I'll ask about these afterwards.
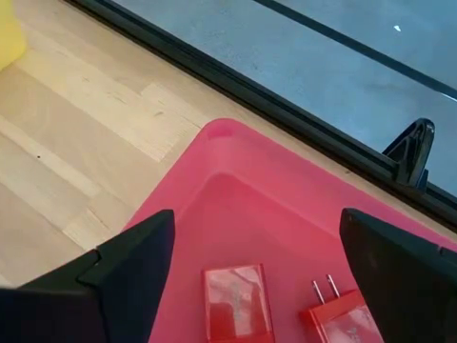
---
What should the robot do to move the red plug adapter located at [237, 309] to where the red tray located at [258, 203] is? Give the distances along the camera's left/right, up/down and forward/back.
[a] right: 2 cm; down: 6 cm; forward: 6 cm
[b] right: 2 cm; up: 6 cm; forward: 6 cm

b

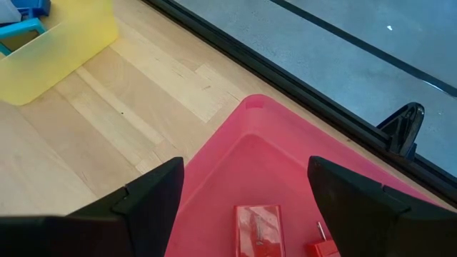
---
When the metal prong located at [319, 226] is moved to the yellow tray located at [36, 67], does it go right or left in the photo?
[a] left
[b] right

a

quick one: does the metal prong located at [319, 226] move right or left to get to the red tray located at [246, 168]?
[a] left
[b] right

a

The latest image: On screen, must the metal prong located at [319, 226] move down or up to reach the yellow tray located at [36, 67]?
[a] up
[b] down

a

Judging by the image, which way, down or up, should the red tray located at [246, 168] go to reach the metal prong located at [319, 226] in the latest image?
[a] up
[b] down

b

